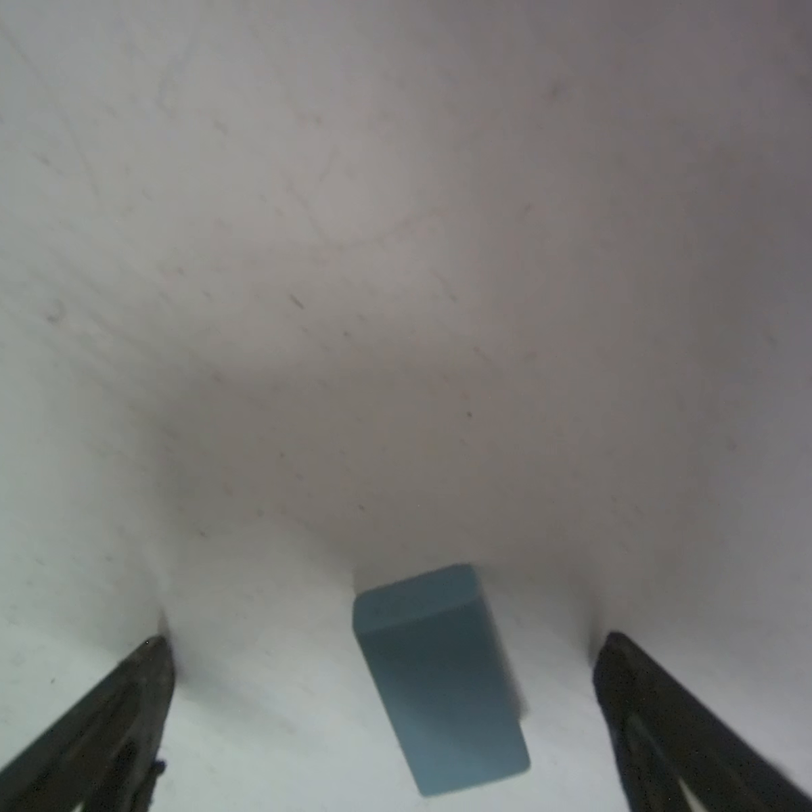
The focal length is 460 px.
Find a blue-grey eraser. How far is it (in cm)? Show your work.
Location: (436, 689)
Endpoints: (382, 703), (506, 660)
Size in pixels = √((506 - 382)² + (703 - 660)²) = 131 px
Actual size ≈ 2.6 cm
Depth = focal length · actual size / size in pixels = 460 · 2.6 / 131 = 9.1 cm
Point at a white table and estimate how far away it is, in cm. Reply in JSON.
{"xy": [377, 210], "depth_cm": 6.9}
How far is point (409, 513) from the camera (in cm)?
8.7
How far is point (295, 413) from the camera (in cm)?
8.0
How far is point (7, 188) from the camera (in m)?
0.067
